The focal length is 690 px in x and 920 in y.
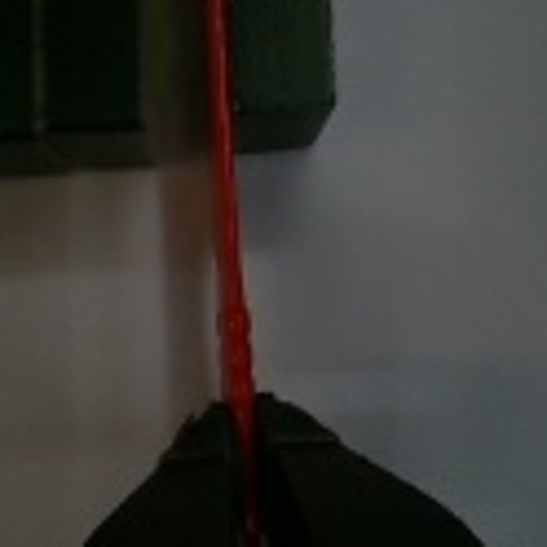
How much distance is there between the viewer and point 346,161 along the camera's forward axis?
0.148 meters

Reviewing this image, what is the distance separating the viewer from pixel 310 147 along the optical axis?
0.147m

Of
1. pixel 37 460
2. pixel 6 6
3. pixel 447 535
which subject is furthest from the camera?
pixel 37 460

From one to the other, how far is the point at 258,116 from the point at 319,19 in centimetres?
1.5

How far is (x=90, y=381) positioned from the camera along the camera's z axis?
5.59 inches

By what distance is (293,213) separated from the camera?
5.78 inches

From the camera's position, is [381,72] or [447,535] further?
[381,72]

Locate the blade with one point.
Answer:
(218, 112)

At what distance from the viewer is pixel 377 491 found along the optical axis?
92 millimetres

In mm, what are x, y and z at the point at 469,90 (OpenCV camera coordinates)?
(41, -29, 151)

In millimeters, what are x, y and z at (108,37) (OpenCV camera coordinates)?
(-26, -28, 108)

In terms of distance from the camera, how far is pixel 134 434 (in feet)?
0.468

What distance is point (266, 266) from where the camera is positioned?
0.146m

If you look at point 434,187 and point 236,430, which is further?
point 434,187

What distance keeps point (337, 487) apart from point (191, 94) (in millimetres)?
76

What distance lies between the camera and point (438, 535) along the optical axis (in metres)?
0.082

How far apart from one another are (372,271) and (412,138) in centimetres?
2.3

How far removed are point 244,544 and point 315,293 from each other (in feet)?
0.158
